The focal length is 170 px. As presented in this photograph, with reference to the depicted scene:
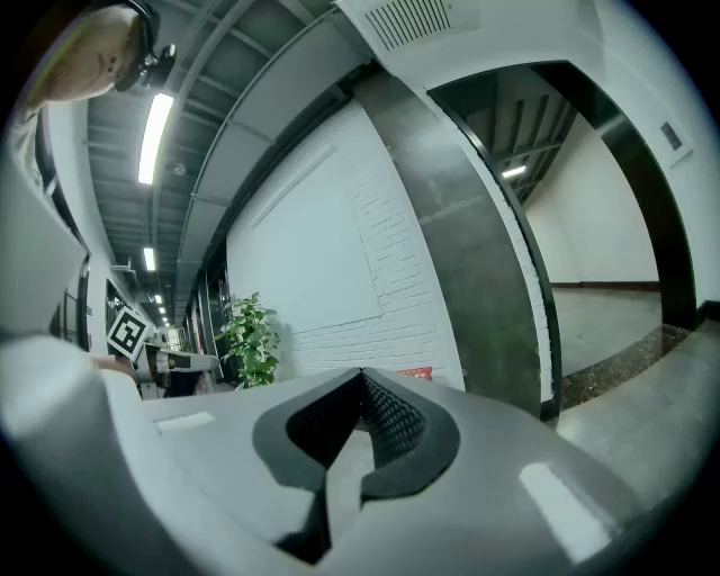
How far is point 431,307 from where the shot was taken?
0.966 m

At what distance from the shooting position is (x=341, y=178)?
123.4 cm

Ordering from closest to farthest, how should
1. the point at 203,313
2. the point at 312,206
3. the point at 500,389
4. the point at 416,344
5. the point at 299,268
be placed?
the point at 500,389 → the point at 416,344 → the point at 312,206 → the point at 299,268 → the point at 203,313

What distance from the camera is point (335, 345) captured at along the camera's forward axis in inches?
55.85

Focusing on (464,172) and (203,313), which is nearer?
(464,172)

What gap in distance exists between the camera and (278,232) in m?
1.743

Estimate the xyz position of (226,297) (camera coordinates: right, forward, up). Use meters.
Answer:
(-3.034, 3.262, -0.293)

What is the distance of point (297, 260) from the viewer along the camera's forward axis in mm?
1594

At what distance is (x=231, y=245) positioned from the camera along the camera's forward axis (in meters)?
2.708

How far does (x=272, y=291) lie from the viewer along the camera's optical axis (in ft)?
6.272

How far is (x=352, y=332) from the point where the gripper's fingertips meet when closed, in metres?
1.239

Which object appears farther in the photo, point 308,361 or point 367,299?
point 308,361

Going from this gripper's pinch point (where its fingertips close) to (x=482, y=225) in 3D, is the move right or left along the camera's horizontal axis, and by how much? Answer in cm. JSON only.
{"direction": "right", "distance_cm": 52.0}

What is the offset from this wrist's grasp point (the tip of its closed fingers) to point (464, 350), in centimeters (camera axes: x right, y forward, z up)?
(48.2, 57.8, -25.0)

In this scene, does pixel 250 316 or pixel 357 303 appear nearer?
pixel 357 303

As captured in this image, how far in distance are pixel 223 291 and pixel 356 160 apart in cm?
408.7

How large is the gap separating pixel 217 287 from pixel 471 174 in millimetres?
5211

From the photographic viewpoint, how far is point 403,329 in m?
1.075

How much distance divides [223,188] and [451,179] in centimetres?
273.4

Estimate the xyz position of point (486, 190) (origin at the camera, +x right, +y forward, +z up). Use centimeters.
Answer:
(54.3, 58.1, 40.7)

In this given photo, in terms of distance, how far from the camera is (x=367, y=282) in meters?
1.193

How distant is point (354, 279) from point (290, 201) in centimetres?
112.7

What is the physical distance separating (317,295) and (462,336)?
1.164 m

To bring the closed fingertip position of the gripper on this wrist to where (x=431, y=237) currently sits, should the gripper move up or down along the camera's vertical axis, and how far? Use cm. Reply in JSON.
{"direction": "up", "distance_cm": 26.9}

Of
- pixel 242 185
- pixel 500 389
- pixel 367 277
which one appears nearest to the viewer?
pixel 500 389

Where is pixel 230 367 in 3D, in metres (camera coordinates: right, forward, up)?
(-3.584, 3.715, -2.269)

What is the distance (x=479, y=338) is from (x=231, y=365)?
5330 millimetres
